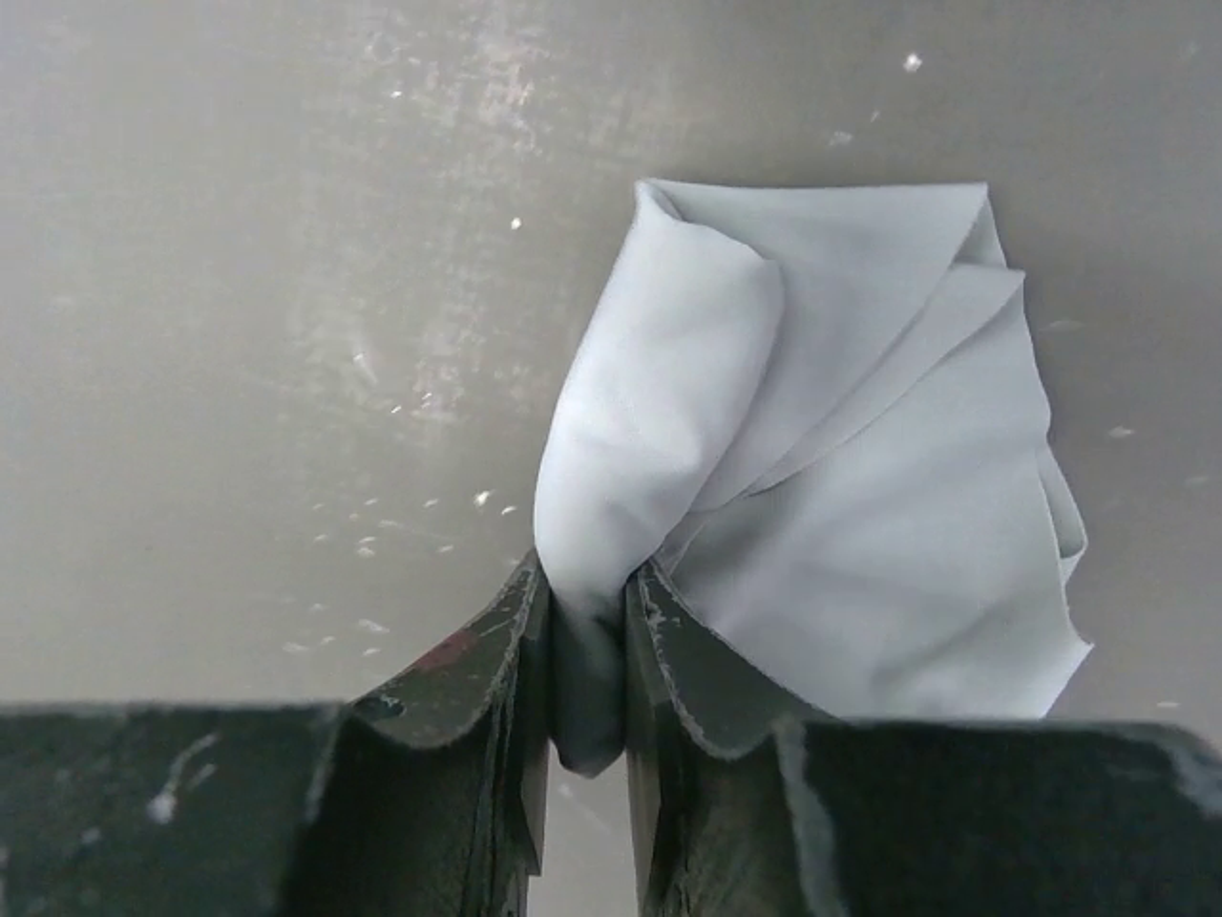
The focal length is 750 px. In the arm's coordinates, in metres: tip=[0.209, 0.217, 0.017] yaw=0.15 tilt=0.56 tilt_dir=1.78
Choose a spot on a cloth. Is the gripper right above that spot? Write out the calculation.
Cloth: pixel (799, 421)
Spot straight below the gripper: (592, 566)
Error right in the picture ~ 0.038 m
Error up in the picture ~ 0.031 m
Picture right, in the arm's axes = (cos(yaw), sin(yaw)) = (cos(0.15), sin(0.15)) = (0.989, 0.149)
Picture up, in the arm's axes = (-sin(yaw), cos(yaw)) = (-0.149, 0.989)
Move = error right * picture right + error up * picture up = 0.038 * (0.989, 0.149) + 0.031 * (-0.149, 0.989) = (0.033, 0.036) m
New position = tip + move = (0.209, 0.217) + (0.033, 0.036) = (0.242, 0.253) m
Distance to move = sqrt(0.033**2 + 0.036**2) = 0.049 m
Lined up (within 0.02 m)? 0.049 >= 0.02, so no
